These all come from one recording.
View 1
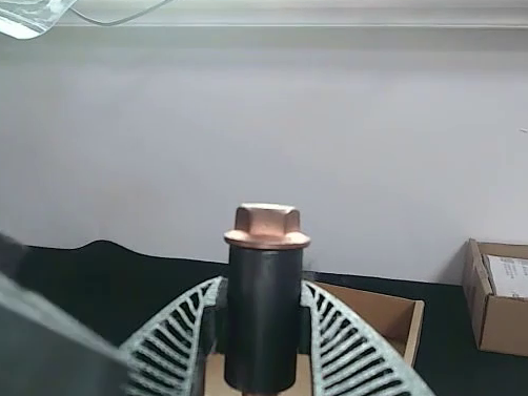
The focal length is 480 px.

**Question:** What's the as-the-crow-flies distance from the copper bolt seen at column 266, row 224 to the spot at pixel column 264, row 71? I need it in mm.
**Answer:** 364

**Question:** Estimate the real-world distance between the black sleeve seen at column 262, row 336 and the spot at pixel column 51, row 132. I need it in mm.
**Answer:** 491

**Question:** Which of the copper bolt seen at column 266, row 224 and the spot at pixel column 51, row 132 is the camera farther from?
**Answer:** spot at pixel column 51, row 132

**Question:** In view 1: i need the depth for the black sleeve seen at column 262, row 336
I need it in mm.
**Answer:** 120

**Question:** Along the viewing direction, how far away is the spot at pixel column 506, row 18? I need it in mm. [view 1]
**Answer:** 377

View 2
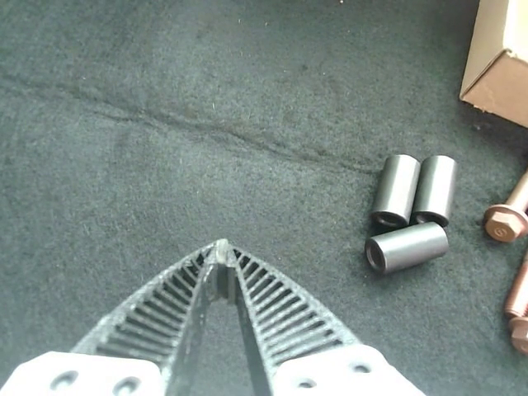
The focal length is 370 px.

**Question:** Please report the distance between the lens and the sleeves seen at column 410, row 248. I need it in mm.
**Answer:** 171

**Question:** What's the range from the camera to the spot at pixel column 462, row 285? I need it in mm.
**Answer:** 186

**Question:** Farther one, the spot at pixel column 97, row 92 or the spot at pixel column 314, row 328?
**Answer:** spot at pixel column 97, row 92

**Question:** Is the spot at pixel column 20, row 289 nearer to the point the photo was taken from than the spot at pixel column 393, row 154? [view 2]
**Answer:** Yep

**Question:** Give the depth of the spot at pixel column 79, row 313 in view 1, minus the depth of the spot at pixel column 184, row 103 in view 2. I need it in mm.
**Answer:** 256

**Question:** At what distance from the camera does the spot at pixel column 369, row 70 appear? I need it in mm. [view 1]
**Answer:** 438

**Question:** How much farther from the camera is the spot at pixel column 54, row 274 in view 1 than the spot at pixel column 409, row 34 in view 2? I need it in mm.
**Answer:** 293

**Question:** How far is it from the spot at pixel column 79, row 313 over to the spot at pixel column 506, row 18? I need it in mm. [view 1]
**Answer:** 453

